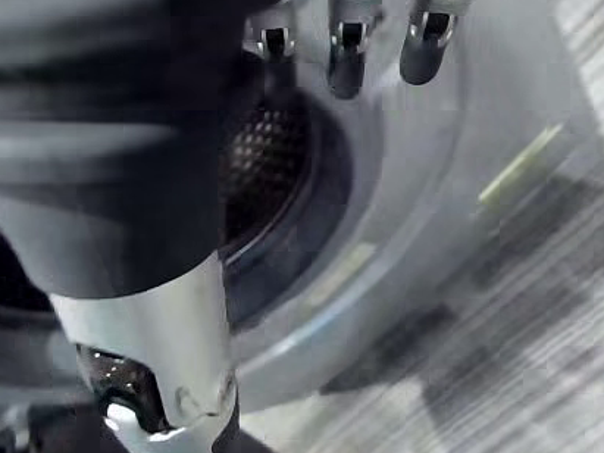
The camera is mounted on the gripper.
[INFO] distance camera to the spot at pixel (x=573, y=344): 587 millimetres
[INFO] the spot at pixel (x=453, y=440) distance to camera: 667 millimetres
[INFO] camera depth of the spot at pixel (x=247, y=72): 60 millimetres
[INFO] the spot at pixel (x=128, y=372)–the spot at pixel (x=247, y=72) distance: 49 millimetres
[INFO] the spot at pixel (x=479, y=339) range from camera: 640 millimetres
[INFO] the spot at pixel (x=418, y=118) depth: 404 millimetres
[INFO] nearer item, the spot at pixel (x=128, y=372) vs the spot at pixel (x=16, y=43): the spot at pixel (x=16, y=43)
